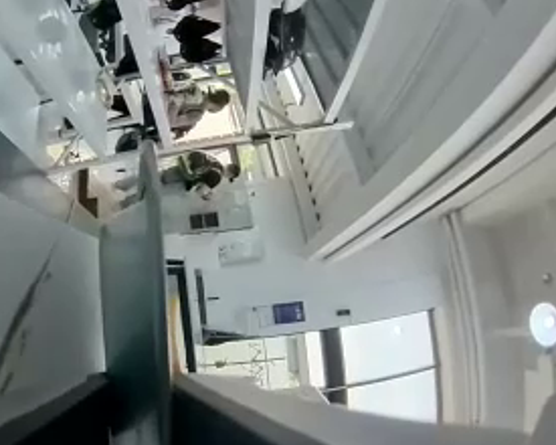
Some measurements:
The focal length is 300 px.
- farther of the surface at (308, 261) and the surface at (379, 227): surface at (308, 261)
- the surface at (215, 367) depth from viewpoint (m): 3.90
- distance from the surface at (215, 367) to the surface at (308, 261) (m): 1.91
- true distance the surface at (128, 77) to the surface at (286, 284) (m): 3.40
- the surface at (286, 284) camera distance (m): 4.37
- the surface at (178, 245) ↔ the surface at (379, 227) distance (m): 2.47
